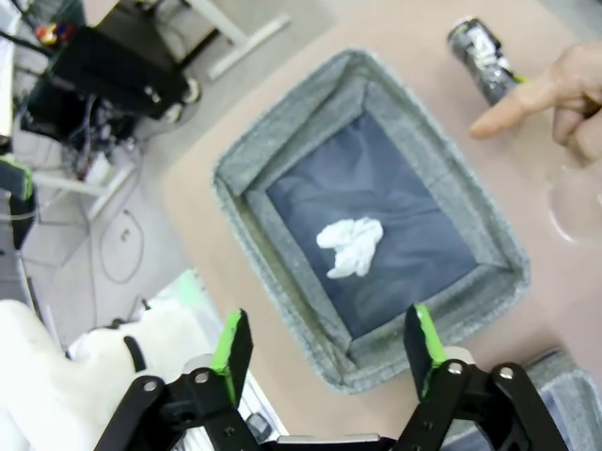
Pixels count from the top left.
depth reading for the tissue at (349,246):
355 mm
the spot at (226,118) depth from viewpoint:
464 mm
estimated 3D distance, the tissue at (349,246) to the dark can at (481,54):
255 mm
the dark can at (481,54) depth from viewpoint:
295 mm
the spot at (544,435) distance to camera:
61 mm
lens-to-spot at (557,318) distance:
290 mm
distance from camera to the spot at (312,184):
398 mm
distance between the spot at (226,118) and the spot at (141,187):
1518 mm
